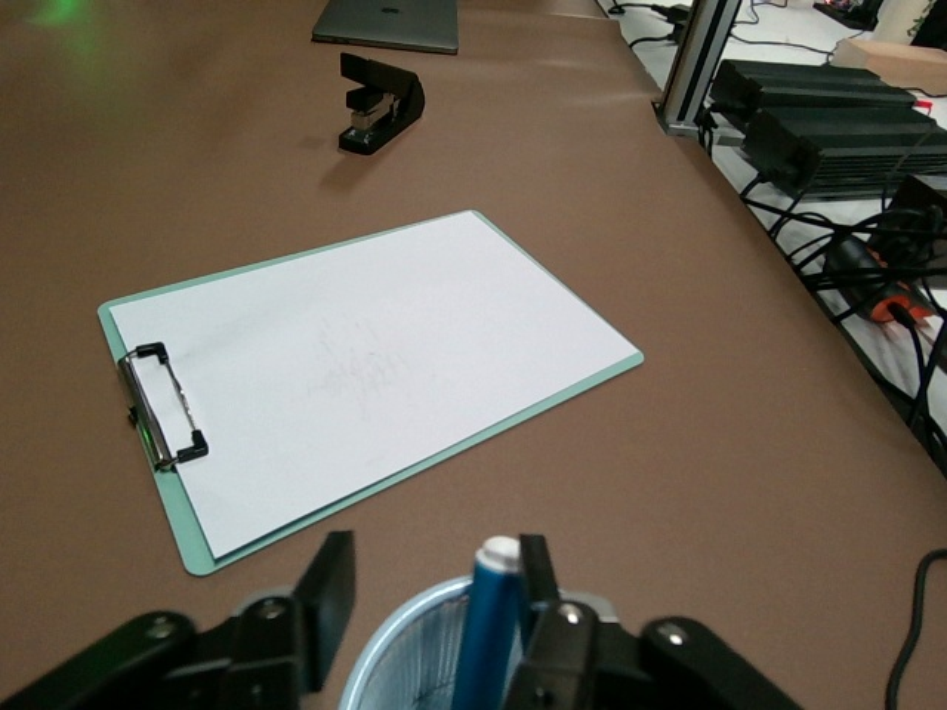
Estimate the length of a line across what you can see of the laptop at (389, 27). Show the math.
Real size ≈ 22.2 cm
Edge pixels: (314, 27), (456, 27)
Size in pixels = 456 - 314 = 142 px
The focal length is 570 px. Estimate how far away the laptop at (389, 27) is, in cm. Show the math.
Distance from the camera = focal length × real size / size in pixels = 570 × 22.2 / 142 = 89.1 cm
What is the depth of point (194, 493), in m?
0.289
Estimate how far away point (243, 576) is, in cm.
26.5
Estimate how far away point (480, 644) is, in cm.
16.4
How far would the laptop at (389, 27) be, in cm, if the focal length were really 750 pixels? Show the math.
Distance from the camera = focal length × real size / size in pixels = 750 × 22.2 / 142 = 117.3 cm
